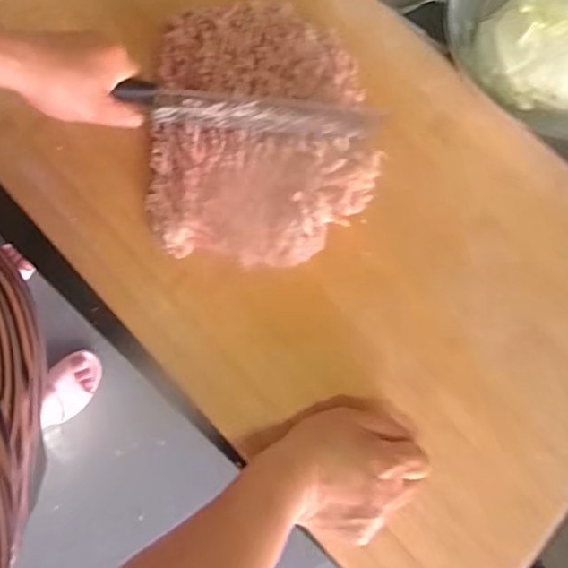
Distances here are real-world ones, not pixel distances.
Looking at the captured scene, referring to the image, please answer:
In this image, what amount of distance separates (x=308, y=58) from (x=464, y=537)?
0.40 meters

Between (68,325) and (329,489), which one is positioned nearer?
(329,489)

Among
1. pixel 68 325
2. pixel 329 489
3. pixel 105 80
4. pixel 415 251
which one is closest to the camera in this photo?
pixel 105 80

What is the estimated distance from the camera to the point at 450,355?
55.2 centimetres

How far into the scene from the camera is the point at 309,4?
0.55 metres

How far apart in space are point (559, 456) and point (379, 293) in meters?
0.18

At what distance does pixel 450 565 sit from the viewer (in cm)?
53.8

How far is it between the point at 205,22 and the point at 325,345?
11.98 inches

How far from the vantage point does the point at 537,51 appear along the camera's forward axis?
0.51 metres

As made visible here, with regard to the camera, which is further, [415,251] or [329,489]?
[415,251]

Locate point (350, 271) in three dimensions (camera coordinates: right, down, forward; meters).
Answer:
(0.050, -0.019, 0.536)

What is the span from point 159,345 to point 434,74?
14.23 inches

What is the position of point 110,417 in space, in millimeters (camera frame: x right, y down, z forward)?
(-361, 256, 1201)

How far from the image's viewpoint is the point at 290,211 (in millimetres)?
494

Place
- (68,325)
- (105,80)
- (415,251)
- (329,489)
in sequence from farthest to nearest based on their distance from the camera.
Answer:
(68,325)
(415,251)
(329,489)
(105,80)

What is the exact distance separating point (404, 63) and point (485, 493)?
36.5 cm

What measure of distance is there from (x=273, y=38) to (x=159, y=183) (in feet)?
0.57

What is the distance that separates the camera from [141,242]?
19.24 inches

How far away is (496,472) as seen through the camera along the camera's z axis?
55.1 centimetres

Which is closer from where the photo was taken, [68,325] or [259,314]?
[259,314]

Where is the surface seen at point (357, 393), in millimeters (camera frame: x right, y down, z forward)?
(49, 79, 529)

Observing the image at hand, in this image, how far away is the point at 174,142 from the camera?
491 mm

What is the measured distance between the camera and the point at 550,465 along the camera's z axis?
566mm
